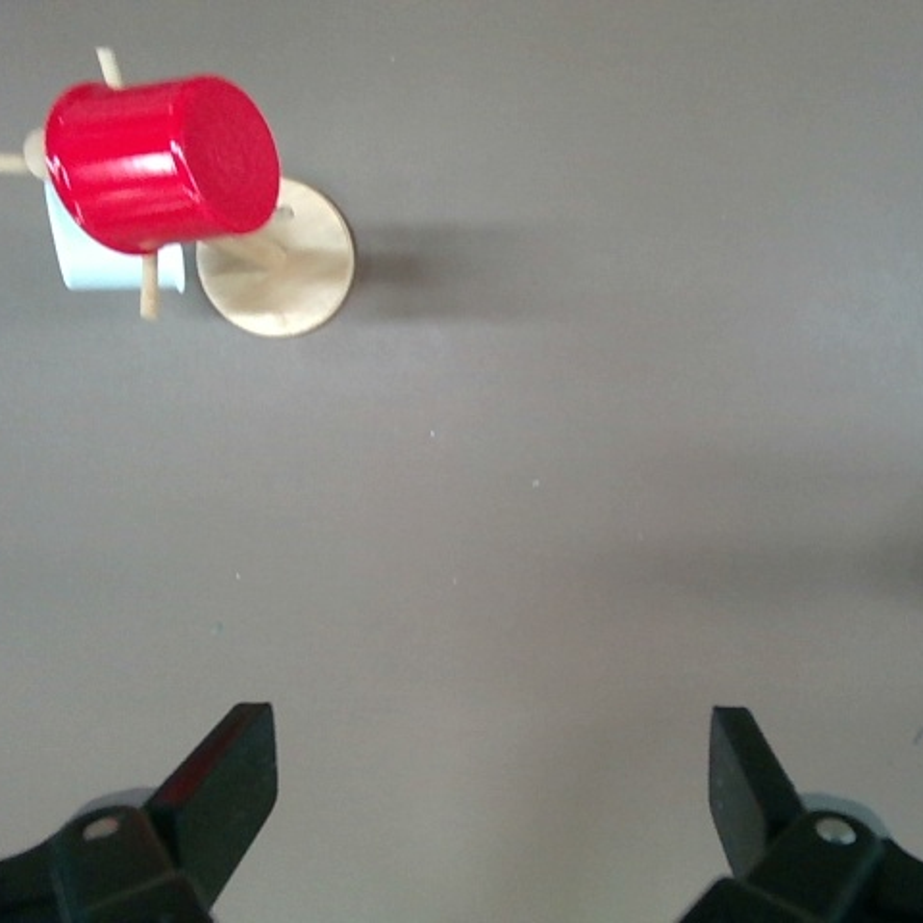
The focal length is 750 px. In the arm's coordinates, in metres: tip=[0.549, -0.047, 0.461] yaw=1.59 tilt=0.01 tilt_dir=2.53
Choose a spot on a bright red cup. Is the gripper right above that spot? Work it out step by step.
Bright red cup: at (154, 164)
Going straight down, the gripper lands at: (525, 497)
Gap right in the image ≈ -0.146 m
Gap up in the image ≈ 0.179 m
Image right, in the arm's axes = (cos(yaw), sin(yaw)) = (cos(1.59), sin(1.59)) = (-0.019, 1.000)
Image up, in the arm's axes = (-sin(yaw), cos(yaw)) = (-1.000, -0.019)
Move = gap right * image right + gap up * image up = -0.146 * (-0.019, 1.000) + 0.179 * (-1.000, -0.019) = (-0.176, -0.149) m
New position = tip + move = (0.549, -0.047) + (-0.176, -0.149) = (0.373, -0.196) m
Distance to move = sqrt((-0.176)^2 + (-0.149)^2) = 0.231 m
Lined up (within 0.02 m)? 0.231 >= 0.02, so no
